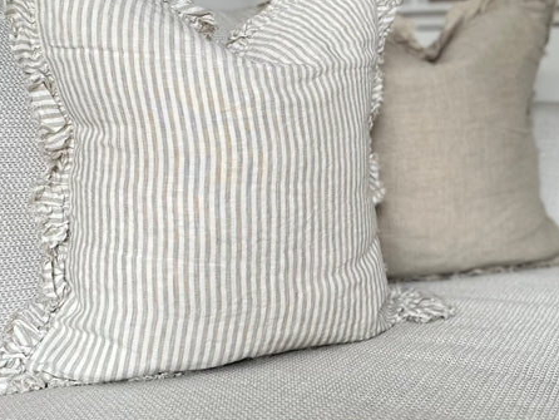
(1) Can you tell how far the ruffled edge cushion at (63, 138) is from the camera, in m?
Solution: about 1.440 meters
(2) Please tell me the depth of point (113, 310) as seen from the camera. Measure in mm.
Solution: about 1389 millimeters
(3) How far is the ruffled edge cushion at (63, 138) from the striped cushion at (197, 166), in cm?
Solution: about 18.7 centimeters
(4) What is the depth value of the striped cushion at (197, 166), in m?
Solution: about 1.392 meters
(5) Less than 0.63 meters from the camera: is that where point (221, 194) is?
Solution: no
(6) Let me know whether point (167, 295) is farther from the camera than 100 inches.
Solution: no
